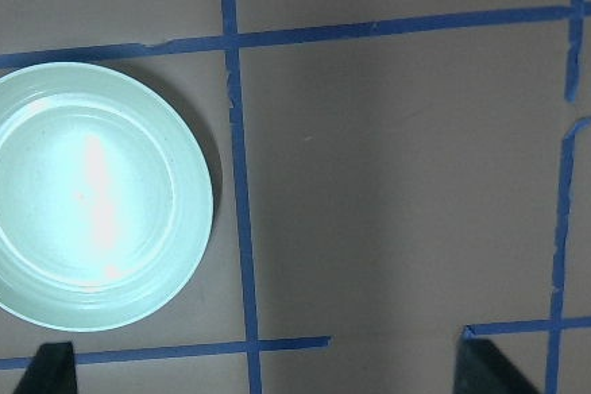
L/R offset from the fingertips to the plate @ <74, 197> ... left 4.9 in
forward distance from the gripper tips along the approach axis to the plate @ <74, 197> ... 12.1 in
